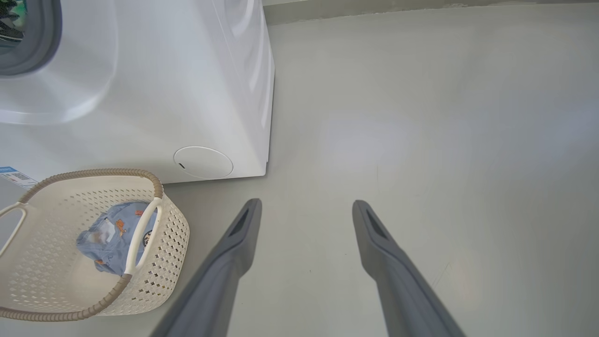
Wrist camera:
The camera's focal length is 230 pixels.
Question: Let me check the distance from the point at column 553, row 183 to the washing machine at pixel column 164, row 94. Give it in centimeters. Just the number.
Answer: 68

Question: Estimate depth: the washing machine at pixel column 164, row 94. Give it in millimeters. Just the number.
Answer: 302

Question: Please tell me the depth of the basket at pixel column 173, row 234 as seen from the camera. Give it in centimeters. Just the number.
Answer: 37

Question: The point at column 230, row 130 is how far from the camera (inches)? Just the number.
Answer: 14

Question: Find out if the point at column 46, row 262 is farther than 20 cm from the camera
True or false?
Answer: True.

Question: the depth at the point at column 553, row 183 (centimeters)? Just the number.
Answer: 40

